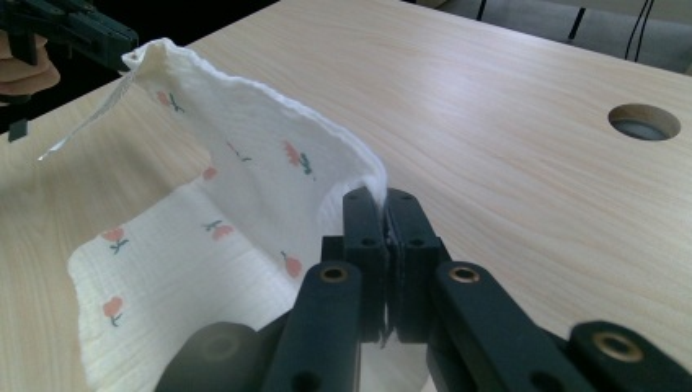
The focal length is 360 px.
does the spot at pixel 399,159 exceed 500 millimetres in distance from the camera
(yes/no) No
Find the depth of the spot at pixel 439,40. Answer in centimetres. About 43 centimetres
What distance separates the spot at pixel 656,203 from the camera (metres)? About 0.25 metres
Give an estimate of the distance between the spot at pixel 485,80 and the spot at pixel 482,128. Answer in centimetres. About 8 centimetres
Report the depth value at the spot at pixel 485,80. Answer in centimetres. About 37 centimetres
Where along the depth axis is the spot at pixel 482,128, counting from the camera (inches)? About 13 inches
